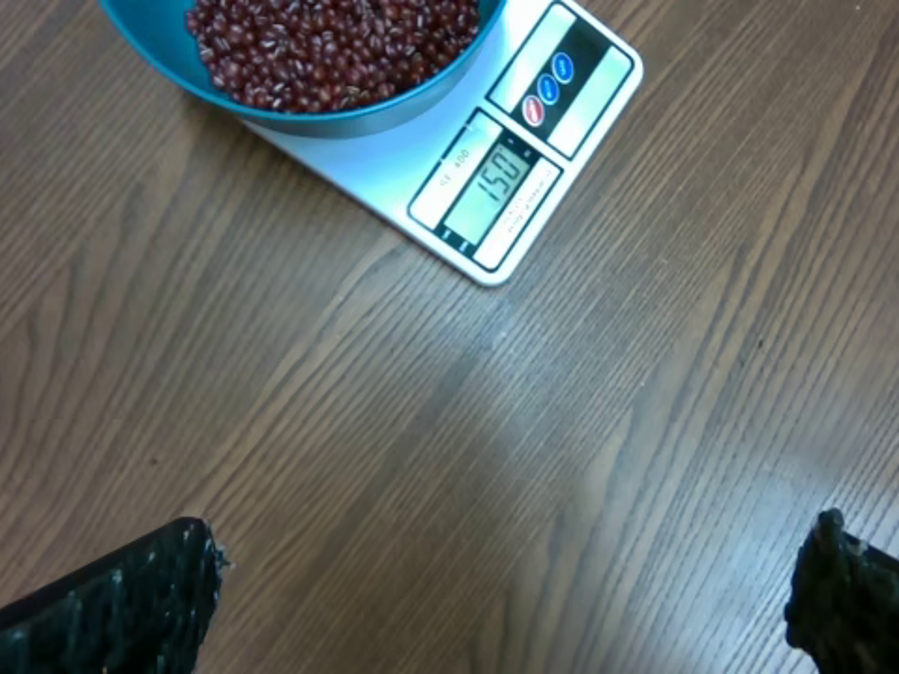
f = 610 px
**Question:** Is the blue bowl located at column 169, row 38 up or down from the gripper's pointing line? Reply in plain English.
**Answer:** To aim directly at the blue bowl located at column 169, row 38, the end effector must shift, in its own frame, up.

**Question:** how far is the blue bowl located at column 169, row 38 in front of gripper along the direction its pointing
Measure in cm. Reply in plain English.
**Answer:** The forward offset of the blue bowl located at column 169, row 38 from the gripper's fingertips along the approach axis is 21.3 cm.

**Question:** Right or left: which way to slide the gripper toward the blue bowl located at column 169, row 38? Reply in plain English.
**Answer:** In this image, the blue bowl located at column 169, row 38 sits on the gripper's left.

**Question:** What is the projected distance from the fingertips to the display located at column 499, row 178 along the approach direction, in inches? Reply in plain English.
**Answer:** The remaining forward travel before the fingers are even with the display located at column 499, row 178 is 9.7 in.

